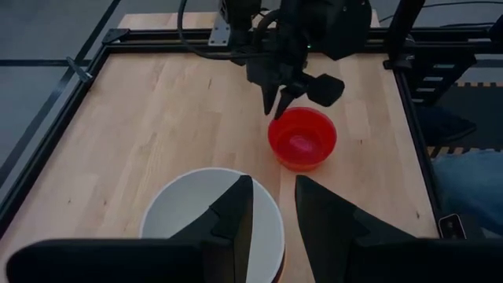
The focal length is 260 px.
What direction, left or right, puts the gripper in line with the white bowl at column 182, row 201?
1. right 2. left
2.
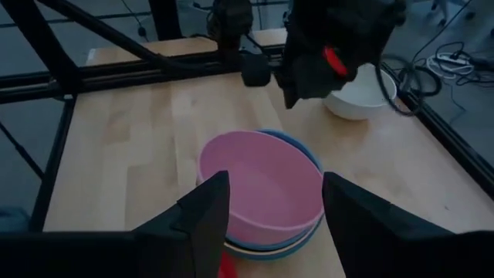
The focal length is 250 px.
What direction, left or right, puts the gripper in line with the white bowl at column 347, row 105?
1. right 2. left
1.
